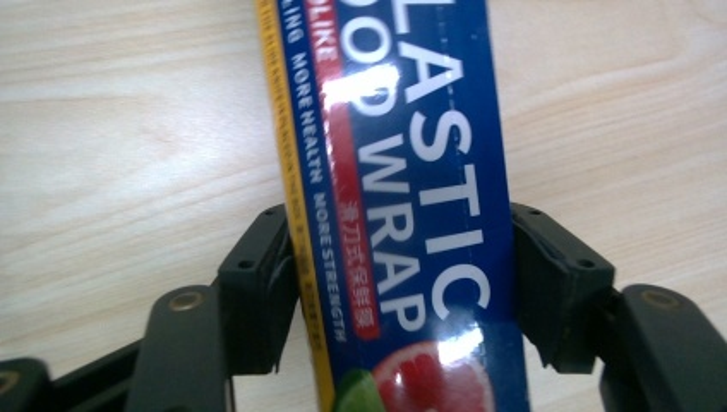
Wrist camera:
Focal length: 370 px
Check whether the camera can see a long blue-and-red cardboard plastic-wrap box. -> Yes
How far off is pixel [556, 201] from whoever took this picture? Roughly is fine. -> Its depth is about 14 centimetres.
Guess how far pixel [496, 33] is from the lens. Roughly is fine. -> Pixel [496, 33] sits about 13 centimetres away.
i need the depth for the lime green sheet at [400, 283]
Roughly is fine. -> I don't see the lime green sheet anywhere in the frame.
